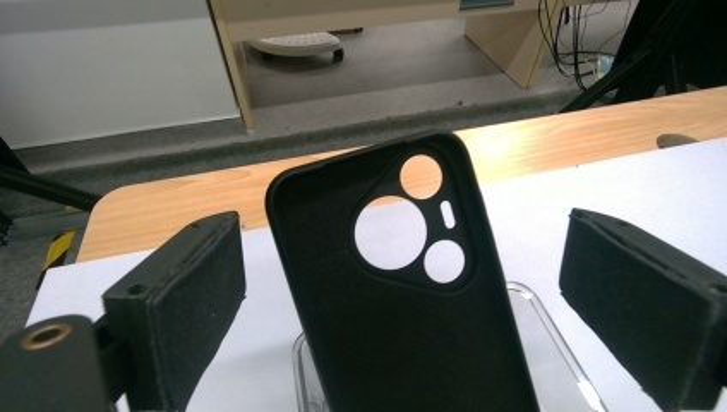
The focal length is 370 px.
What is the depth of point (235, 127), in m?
1.403
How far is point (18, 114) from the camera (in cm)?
112.1
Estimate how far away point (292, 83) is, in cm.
163.1
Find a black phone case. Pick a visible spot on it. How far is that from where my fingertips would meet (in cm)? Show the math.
Where the fingertips would meet: at (396, 230), depth: about 11.4 cm
Black phone case: at (412, 337), depth: about 14.5 cm
Forward = object depth - fingertip depth = 14.5 - 11.4 = 3.1 cm
Right of the fingertips: about 0.9 cm
Down from the fingertips: about 4.4 cm
Total distance = sqrt(forward^2 + right^2 + down^2) = sqrt(3.1^2 + 0.9^2 + 4.4^2) = 5.5 cm
